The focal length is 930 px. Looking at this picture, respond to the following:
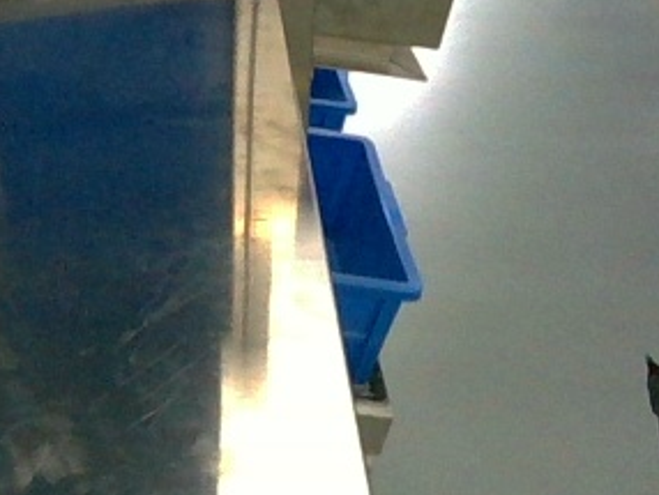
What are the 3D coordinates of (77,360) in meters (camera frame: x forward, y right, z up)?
(0.393, -0.108, -0.049)

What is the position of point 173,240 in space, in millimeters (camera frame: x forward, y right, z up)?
(470, -79, 3)

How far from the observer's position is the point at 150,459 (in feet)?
1.168

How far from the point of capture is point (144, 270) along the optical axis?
44.8 centimetres

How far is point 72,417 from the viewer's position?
0.368 meters

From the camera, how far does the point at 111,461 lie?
35.3 cm

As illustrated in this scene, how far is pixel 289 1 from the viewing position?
0.749 meters

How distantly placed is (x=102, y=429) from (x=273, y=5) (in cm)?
45.2

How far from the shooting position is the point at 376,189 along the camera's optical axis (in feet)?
4.189

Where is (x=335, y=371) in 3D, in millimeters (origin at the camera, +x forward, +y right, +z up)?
(404, 1, -52)

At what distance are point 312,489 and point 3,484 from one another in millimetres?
113

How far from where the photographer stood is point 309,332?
422mm

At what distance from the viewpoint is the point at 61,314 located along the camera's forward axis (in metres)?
0.416

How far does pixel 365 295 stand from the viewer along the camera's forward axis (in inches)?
43.72
